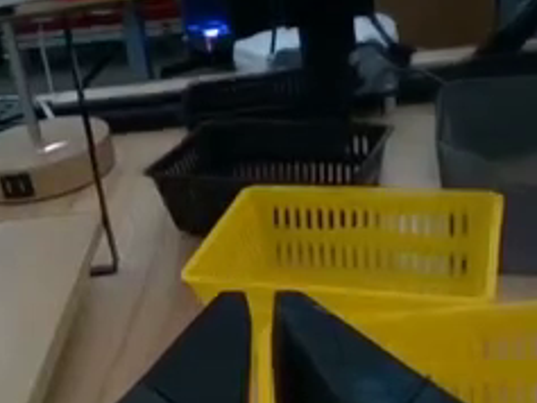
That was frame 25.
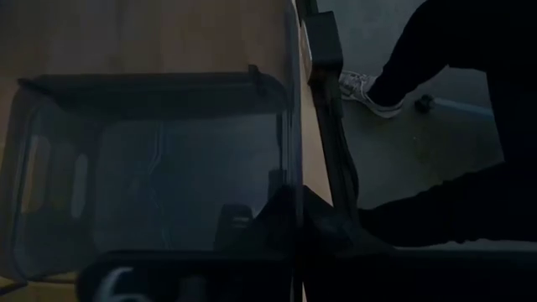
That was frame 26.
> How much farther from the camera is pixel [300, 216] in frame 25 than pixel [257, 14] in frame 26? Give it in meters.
0.168 metres
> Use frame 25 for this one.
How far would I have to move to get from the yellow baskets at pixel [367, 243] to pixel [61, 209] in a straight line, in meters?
around 0.292 metres
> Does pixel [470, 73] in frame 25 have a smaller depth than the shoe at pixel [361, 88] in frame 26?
yep
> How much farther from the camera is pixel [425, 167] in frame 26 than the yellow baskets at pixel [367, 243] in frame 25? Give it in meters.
0.537 metres
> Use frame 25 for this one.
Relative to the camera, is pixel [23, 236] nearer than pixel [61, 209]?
yep
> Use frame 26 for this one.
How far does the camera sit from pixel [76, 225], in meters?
around 0.249 metres
